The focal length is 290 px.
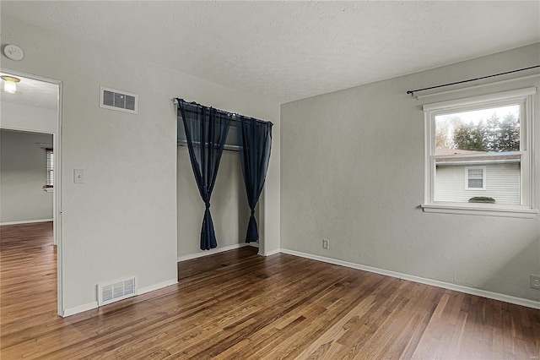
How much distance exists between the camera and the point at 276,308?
2.77 metres

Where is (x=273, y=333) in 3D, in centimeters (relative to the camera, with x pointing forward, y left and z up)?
(233, -3, -125)

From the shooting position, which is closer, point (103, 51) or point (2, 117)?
point (103, 51)

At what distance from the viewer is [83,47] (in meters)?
2.76

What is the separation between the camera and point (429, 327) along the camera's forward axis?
244 cm

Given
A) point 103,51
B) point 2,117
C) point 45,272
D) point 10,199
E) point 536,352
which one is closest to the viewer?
point 536,352

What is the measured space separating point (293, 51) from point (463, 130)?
212cm

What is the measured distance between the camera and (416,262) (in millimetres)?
3523

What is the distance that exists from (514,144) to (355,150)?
1.71m

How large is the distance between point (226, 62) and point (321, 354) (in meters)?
2.97

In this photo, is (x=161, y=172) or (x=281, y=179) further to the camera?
(x=281, y=179)

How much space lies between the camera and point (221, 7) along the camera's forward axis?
7.25 ft

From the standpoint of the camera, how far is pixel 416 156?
3.51 metres

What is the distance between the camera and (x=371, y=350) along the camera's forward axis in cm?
211

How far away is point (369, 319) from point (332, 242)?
1775 mm

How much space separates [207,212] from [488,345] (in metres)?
3.11

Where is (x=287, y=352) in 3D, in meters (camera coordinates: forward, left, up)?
(2.07, -0.12, -1.25)

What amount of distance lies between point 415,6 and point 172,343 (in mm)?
3182

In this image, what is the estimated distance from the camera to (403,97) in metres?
3.61

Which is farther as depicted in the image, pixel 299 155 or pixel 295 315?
pixel 299 155

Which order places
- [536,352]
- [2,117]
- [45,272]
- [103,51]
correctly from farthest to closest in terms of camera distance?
[2,117] > [45,272] > [103,51] > [536,352]

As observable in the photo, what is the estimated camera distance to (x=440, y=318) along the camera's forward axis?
261cm

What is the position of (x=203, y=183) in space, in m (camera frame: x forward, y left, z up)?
(3.77, 0.87, -0.05)
